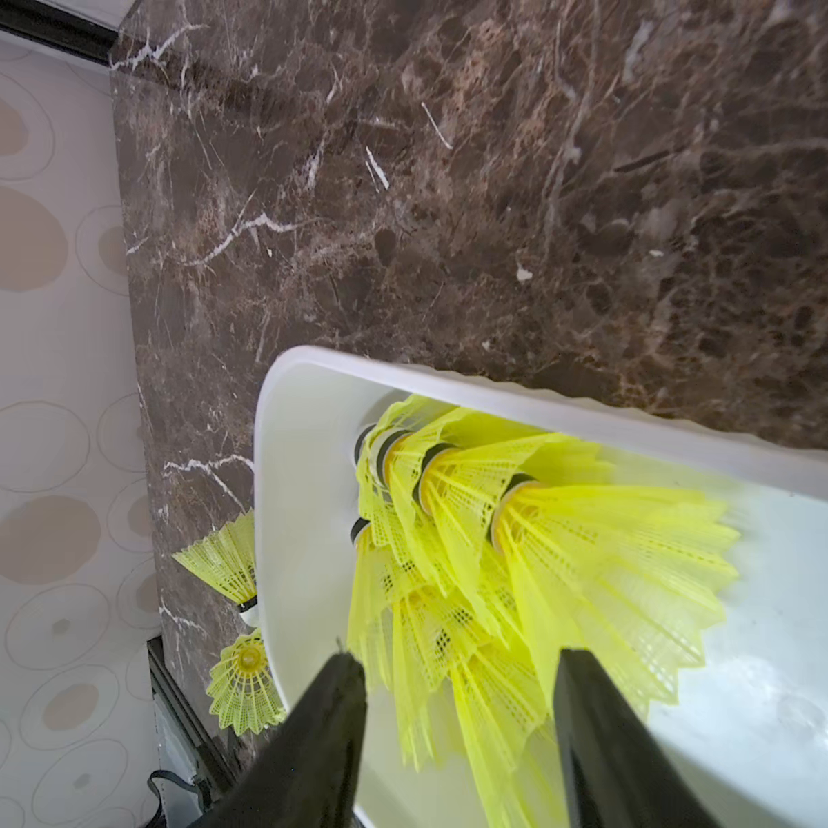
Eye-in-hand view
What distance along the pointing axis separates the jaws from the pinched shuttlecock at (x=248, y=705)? 14.5 cm
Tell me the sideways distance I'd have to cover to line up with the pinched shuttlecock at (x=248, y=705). left by 15.3 cm
